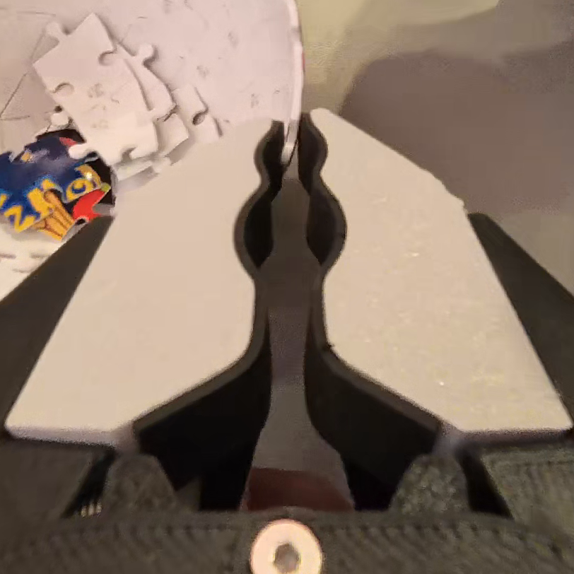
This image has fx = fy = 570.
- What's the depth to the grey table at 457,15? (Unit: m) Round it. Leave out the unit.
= 0.25
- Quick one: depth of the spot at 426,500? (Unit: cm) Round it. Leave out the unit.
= 6
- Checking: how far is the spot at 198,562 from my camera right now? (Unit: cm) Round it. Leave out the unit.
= 6
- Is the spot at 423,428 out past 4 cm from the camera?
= Yes
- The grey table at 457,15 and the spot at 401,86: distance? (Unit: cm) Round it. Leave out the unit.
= 6
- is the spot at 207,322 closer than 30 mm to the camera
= No
